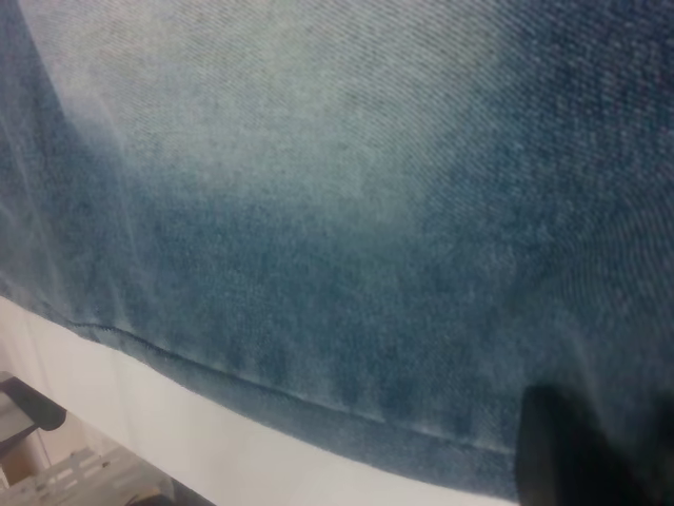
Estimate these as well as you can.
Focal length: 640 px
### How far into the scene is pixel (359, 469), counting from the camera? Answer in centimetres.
Approximately 19.1 centimetres

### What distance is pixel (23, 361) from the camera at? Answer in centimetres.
Approximately 40.6 centimetres

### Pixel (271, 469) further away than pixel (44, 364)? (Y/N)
N

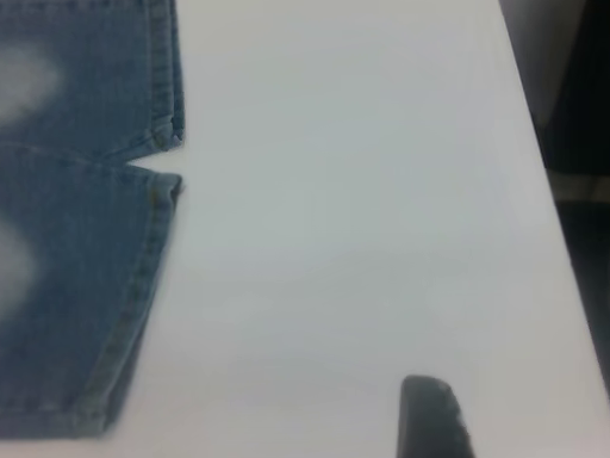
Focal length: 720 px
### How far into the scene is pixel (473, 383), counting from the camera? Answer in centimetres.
Approximately 41.1 centimetres

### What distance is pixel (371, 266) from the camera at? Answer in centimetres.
Approximately 45.4 centimetres

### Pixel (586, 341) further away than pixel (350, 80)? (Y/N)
N

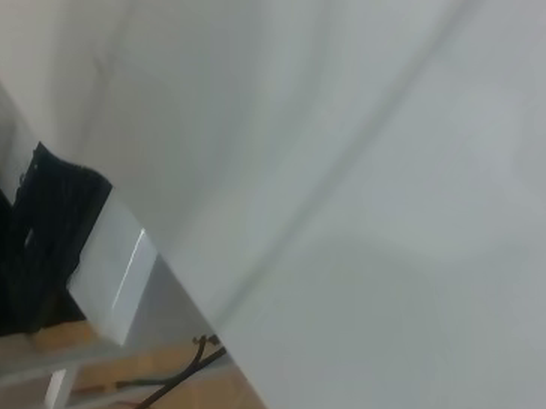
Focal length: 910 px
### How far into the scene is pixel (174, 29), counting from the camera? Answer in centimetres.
Approximately 32.7 centimetres

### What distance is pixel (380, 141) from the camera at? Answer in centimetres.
Approximately 26.1 centimetres

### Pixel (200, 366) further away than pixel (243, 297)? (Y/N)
Y

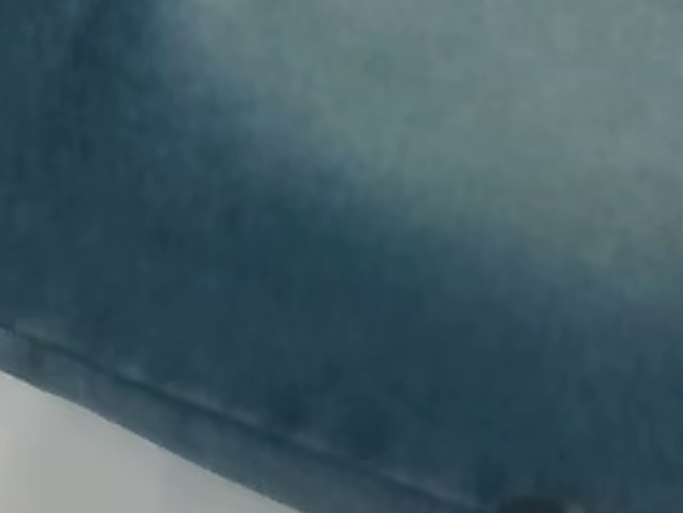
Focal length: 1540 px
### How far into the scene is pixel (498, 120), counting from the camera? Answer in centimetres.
Approximately 33.6 centimetres

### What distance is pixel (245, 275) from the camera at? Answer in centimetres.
Approximately 36.5 centimetres

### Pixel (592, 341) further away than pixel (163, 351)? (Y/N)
N

